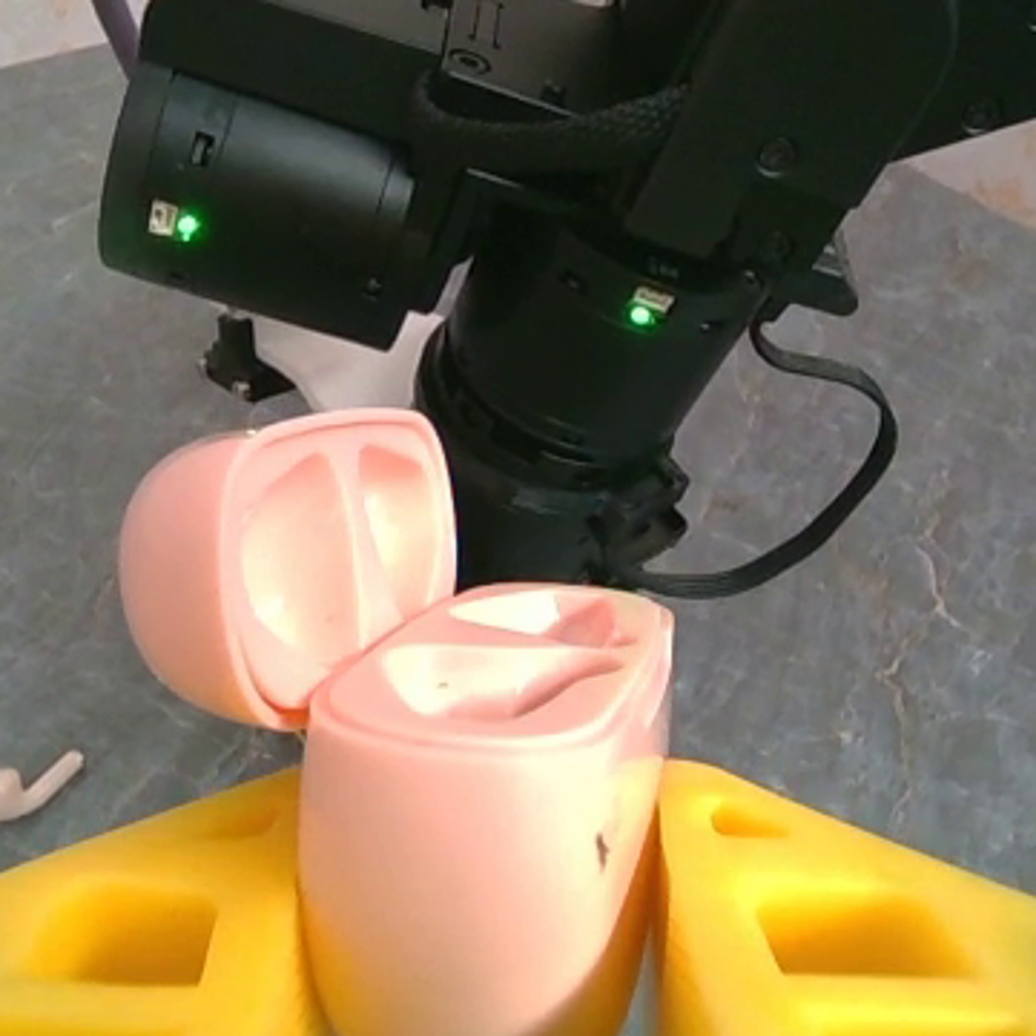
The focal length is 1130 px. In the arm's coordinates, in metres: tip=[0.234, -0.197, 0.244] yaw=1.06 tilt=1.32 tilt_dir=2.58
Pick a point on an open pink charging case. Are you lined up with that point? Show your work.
Open pink charging case: at (477, 819)
Where the gripper would land if it went straight down: (491, 822)
Error right in the image ≈ -0.006 m
Error up in the image ≈ -0.015 m
Image right, in the arm's axes = (cos(yaw), sin(yaw)) = (cos(1.06), sin(1.06)) = (0.489, 0.872)
Image up, in the arm's axes = (-sin(yaw), cos(yaw)) = (-0.872, 0.489)
Move = error right × image right + error up × image up = -0.006 × (0.489, 0.872) + (-0.015) × (-0.872, 0.489) = (0.010, -0.013) m
Target = tip + move = (0.234, -0.197) + (0.010, -0.013) = (0.244, -0.210) m
Length of the move = √(0.010² + (-0.013)²) = 0.016 m
Lined up (within 0.02 m)? 0.016 < 0.02, so yes
